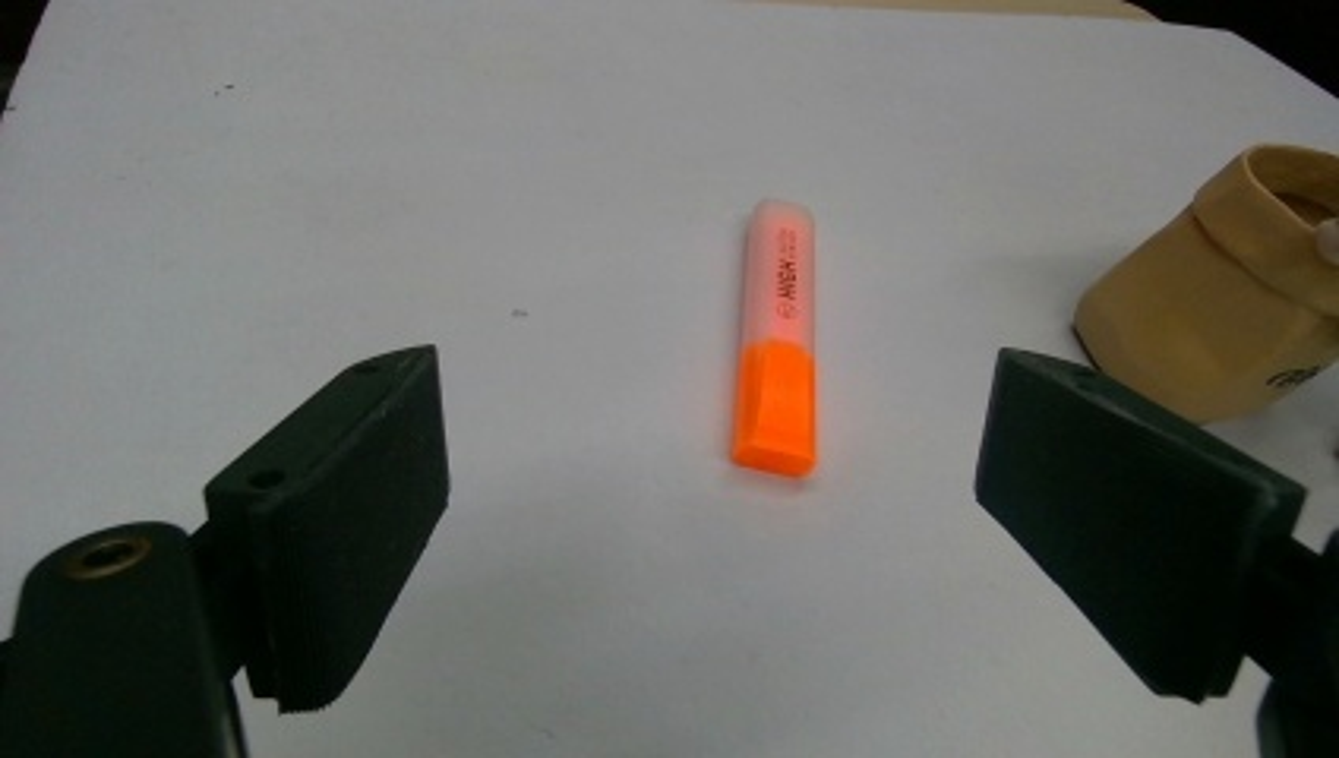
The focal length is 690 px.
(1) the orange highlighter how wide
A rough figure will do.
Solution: 1 inch
